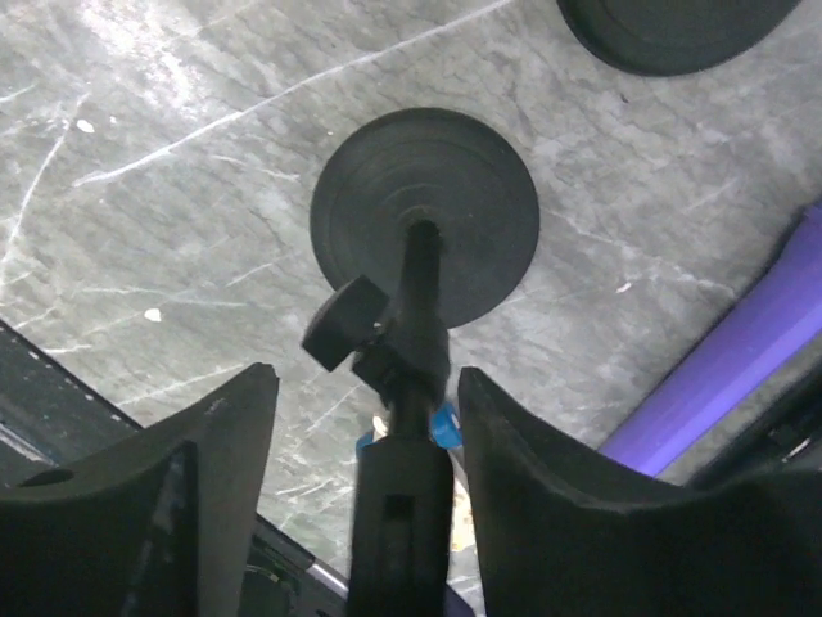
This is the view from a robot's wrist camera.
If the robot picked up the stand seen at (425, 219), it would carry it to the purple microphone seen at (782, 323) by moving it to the right in the frame.
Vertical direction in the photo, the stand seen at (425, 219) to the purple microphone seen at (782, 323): down.
